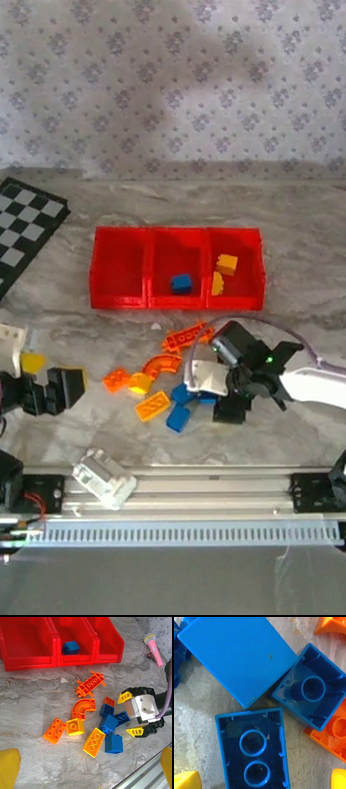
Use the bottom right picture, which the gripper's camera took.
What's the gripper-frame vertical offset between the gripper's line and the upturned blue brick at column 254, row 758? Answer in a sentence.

I'd say 1.6 centimeters up.

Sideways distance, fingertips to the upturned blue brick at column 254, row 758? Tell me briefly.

Close to 0.6 centimeters to the left.

